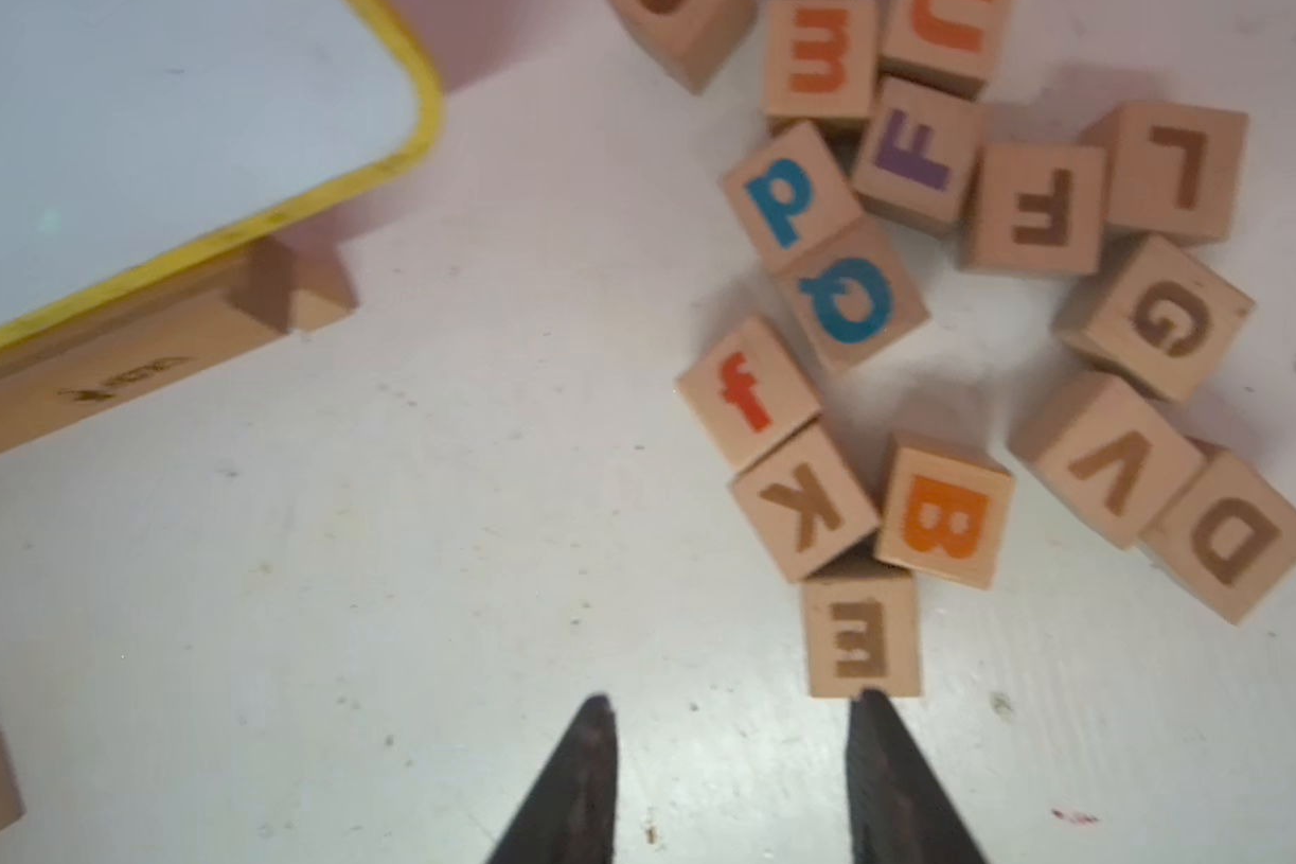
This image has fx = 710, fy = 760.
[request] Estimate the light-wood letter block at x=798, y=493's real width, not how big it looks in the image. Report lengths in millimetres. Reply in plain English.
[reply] About 30 mm, judging by the image.
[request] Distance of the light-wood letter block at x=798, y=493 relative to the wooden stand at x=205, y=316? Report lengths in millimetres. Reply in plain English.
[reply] Straight line: 159 mm.
